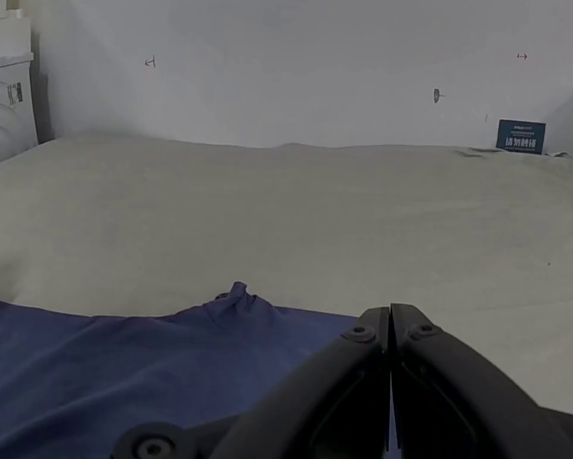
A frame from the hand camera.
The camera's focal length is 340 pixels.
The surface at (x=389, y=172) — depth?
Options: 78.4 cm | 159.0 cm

78.4 cm

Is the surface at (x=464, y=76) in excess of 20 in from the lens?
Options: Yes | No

Yes

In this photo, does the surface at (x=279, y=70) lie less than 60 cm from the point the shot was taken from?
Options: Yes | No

No

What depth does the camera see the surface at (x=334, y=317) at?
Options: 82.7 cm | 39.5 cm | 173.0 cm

39.5 cm

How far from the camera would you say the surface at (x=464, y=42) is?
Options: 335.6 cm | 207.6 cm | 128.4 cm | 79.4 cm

79.4 cm

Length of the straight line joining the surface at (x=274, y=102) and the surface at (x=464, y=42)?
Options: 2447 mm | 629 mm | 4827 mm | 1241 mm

629 mm

